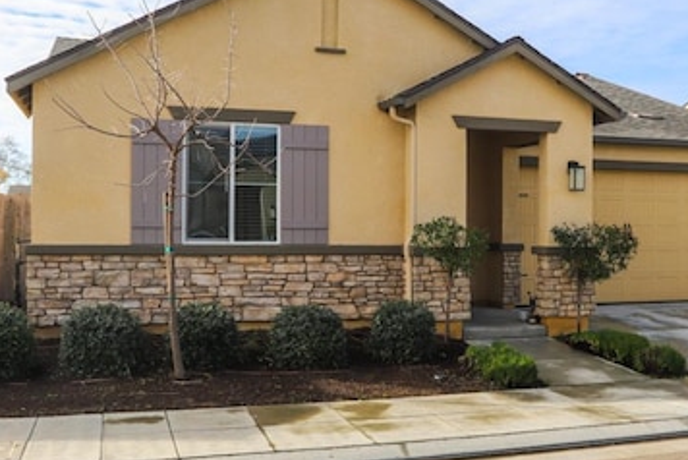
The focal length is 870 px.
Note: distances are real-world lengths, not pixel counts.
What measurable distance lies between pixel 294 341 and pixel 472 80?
4.25 metres

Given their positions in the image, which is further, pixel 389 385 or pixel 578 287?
pixel 578 287

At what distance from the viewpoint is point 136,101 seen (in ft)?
37.9

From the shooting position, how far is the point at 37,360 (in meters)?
10.2

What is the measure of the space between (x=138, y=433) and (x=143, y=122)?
495 centimetres

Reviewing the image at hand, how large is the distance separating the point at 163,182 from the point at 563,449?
6400 millimetres

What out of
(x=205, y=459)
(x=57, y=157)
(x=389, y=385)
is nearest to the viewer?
(x=205, y=459)

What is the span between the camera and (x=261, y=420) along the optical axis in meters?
8.16

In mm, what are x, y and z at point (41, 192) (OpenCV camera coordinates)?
(-3717, -476, 11307)

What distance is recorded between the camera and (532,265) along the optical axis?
13.5 meters

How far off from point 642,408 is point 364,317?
443cm

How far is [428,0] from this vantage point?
39.9 ft

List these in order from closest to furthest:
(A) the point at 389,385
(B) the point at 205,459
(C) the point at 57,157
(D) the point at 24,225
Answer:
(B) the point at 205,459 < (A) the point at 389,385 < (C) the point at 57,157 < (D) the point at 24,225

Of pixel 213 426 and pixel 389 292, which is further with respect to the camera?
pixel 389 292

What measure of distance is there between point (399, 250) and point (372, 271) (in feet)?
1.54

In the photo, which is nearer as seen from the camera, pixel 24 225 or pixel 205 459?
pixel 205 459

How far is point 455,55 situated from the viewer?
1247 centimetres

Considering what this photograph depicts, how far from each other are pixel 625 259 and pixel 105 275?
688cm

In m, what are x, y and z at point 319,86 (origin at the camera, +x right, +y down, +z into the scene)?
(-0.32, -1.96, 11.90)

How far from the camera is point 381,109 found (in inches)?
473

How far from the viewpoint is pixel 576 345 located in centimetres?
1138

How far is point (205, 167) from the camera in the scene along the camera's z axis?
1155 cm

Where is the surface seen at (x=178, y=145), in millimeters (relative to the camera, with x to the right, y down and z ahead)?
(-1701, -879, 9306)
